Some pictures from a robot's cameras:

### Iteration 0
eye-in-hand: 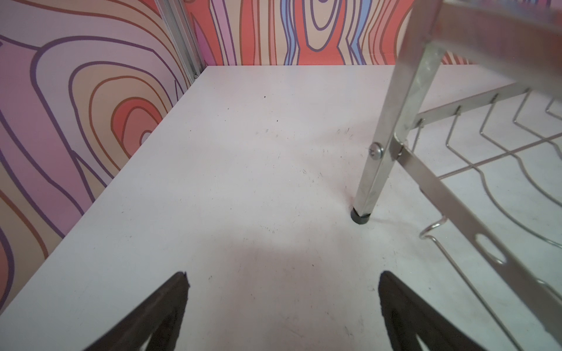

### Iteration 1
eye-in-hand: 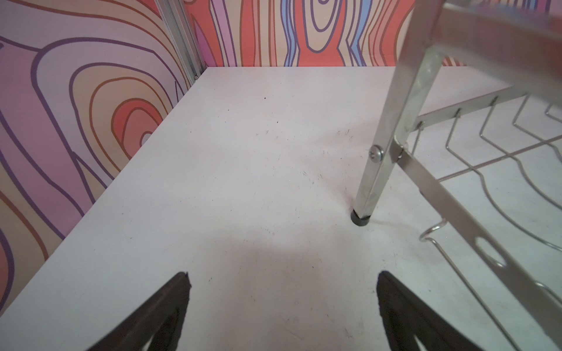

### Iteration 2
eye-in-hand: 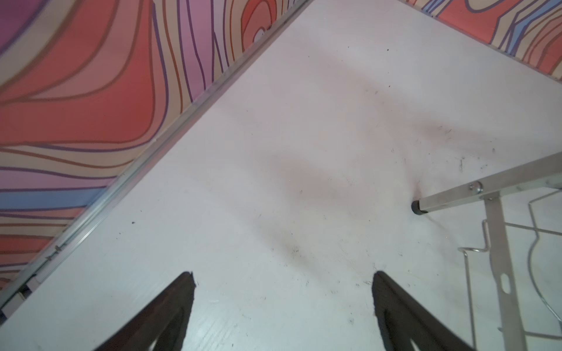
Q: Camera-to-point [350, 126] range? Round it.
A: 26 cm
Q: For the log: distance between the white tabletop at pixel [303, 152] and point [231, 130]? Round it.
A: 10 cm
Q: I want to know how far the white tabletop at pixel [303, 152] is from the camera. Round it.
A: 25 cm
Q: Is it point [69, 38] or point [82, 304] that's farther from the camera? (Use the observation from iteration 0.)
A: Point [69, 38]
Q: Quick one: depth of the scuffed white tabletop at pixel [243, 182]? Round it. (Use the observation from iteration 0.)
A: 22 cm
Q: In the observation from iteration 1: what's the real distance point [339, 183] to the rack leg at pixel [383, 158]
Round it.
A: 9 cm
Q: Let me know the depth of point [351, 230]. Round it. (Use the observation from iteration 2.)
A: 22 cm
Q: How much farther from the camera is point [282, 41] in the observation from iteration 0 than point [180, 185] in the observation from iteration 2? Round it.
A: 15 cm
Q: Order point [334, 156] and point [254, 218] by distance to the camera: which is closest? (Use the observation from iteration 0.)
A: Point [254, 218]
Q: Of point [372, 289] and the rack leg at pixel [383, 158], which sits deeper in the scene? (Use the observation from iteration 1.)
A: Point [372, 289]
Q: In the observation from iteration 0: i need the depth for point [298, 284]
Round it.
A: 15 cm
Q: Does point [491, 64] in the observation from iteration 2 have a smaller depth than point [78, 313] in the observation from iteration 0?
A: No
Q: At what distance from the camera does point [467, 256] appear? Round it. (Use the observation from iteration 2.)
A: 21 cm
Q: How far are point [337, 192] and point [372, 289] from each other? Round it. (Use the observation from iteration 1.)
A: 8 cm
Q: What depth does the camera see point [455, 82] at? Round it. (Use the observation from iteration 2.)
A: 29 cm
